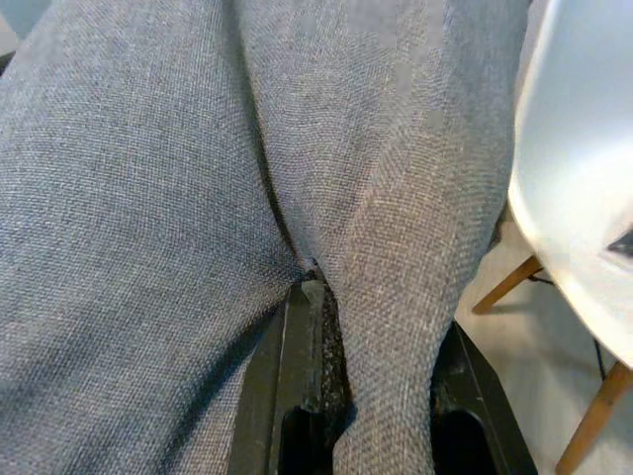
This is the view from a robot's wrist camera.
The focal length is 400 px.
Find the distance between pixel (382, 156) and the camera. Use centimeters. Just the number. 8.5
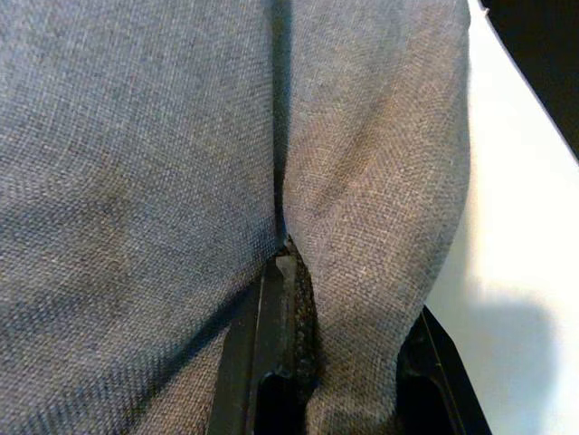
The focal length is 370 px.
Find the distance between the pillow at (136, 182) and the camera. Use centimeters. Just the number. 7.5
